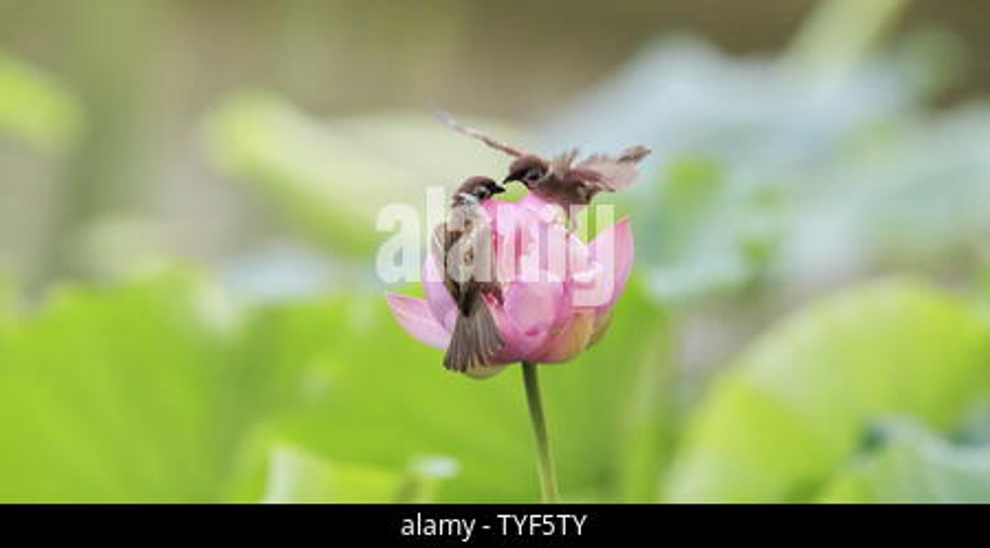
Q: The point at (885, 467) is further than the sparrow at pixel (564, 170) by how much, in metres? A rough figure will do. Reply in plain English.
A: Approximately 0.6 m.
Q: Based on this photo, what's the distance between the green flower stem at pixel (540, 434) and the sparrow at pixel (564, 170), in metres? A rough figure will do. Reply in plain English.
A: Roughly 0.2 m in a straight line.
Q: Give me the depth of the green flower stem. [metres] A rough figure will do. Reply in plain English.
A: Looks like 1.6 m.
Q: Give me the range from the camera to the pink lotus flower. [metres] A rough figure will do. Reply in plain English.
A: I'd estimate 1.5 m.
